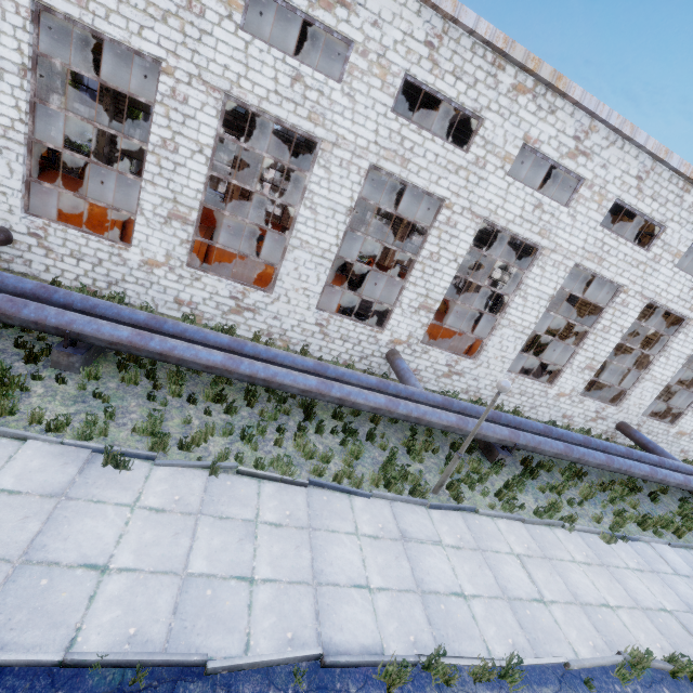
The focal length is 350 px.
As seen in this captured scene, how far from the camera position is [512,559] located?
7836 mm

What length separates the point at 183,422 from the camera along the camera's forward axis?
7.60 m

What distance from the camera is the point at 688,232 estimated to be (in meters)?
13.8

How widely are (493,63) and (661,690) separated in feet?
50.1

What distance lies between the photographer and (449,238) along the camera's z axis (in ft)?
40.5

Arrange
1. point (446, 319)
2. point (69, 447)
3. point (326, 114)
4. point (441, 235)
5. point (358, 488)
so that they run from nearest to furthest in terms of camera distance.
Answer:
point (69, 447) < point (358, 488) < point (326, 114) < point (441, 235) < point (446, 319)

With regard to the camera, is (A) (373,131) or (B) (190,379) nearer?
(B) (190,379)

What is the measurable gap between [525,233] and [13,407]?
594 inches

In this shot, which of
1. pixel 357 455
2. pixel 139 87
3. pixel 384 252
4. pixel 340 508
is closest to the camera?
pixel 340 508

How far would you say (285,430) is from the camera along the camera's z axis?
8.79m

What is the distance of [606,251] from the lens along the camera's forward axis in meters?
13.6

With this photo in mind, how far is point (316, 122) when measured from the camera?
10.2 metres

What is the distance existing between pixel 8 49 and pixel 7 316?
23.1 ft

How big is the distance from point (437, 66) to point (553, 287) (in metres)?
8.95

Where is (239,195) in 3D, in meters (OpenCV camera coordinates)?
(-8.30, -11.75, 26.95)

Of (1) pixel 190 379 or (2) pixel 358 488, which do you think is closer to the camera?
(2) pixel 358 488

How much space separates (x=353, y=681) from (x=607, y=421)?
61.7ft

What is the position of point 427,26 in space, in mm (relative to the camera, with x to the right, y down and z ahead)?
(2250, -8924, 9664)

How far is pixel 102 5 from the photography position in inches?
333

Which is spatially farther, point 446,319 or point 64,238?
point 446,319

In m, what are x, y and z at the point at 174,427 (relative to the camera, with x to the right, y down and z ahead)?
(-3.69, 1.74, 7.46)

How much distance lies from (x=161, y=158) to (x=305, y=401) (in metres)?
8.11

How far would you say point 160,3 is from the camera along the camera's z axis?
8.61 meters
